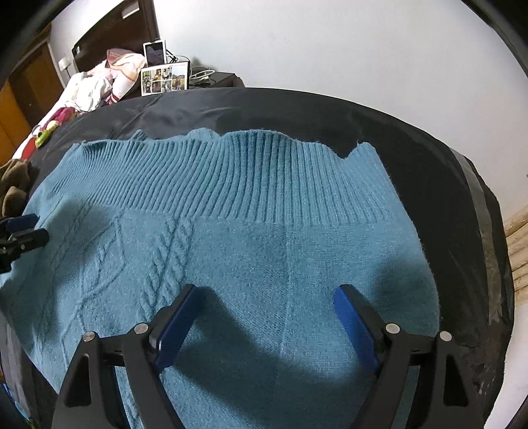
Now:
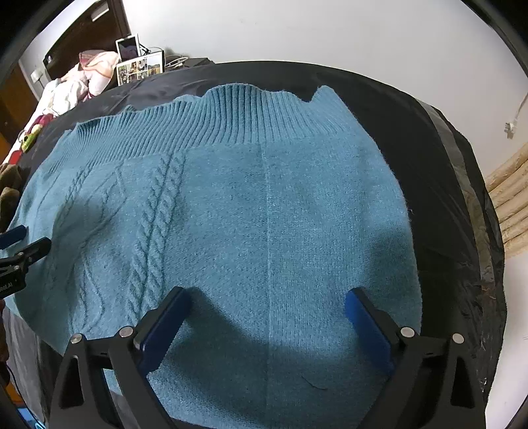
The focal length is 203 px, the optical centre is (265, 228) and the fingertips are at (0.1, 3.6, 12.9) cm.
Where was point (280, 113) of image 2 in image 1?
[313, 178]
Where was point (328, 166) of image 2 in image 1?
[361, 273]
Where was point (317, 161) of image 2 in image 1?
[349, 264]
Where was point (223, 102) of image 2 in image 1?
[244, 153]
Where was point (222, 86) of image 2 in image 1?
[245, 133]
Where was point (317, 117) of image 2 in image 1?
[355, 192]
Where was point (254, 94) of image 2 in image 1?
[283, 146]
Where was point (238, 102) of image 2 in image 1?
[263, 156]
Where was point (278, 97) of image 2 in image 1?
[311, 151]
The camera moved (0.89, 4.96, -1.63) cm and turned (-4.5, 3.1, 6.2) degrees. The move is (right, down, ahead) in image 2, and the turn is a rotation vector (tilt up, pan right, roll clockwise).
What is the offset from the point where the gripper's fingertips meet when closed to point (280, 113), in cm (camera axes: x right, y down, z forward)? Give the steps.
Match in image 1: (313, 178)
Lens distortion: too large to triangulate
Depth by eye ≈ 17.3 cm
Right of the camera ≈ 1.5 cm
Down from the camera ≈ -11.1 cm
Offset = (right, down, depth) − fingertips = (1.5, -11.1, 17.3) − (0.1, 3.6, 12.9) = (1.4, -14.7, 4.4) cm
Would the fingertips close on that exact spot? no
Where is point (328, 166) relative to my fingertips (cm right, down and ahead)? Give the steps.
Match in image 1: (361, 273)
Lens distortion: too large to triangulate
Depth by eye ≈ 14.3 cm
Right of the camera ≈ 4.7 cm
Down from the camera ≈ -4.7 cm
Offset = (right, down, depth) − fingertips = (4.7, -4.7, 14.3) − (0.1, 3.6, 12.9) = (4.6, -8.3, 1.4) cm
Would the fingertips close on that exact spot? no
